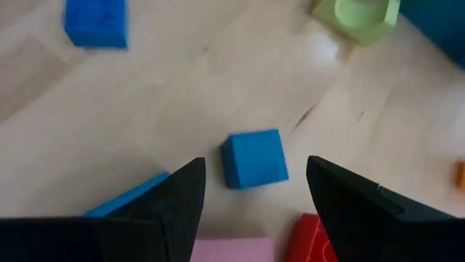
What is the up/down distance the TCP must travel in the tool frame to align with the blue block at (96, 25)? 0.065 m up relative to the gripper axis.
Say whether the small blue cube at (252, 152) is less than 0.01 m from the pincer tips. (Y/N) N
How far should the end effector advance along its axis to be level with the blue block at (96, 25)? The blue block at (96, 25): 0.054 m.
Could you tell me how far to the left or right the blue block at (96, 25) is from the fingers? 0.090 m left, approximately.
